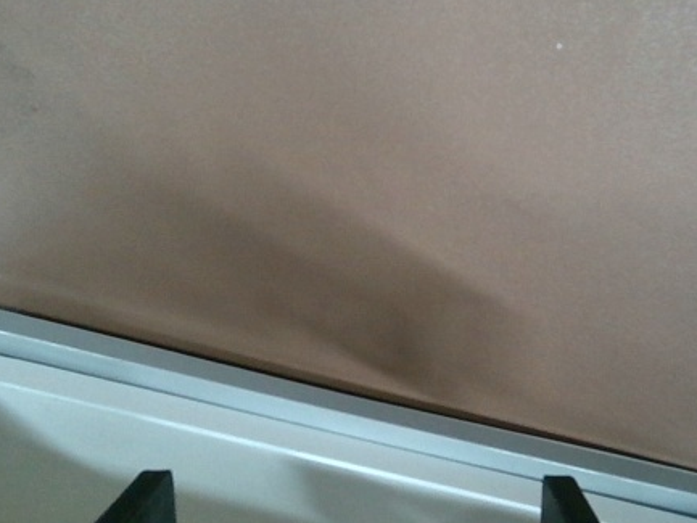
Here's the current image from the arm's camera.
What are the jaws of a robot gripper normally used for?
They are normally used for grasping and holding objects.
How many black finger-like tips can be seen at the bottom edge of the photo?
There are two black tips at the bottom edge.
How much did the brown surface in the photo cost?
The photo can't show what the brown surface cost, so I can't tell.
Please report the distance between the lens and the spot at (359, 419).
roughly 18.3 centimeters
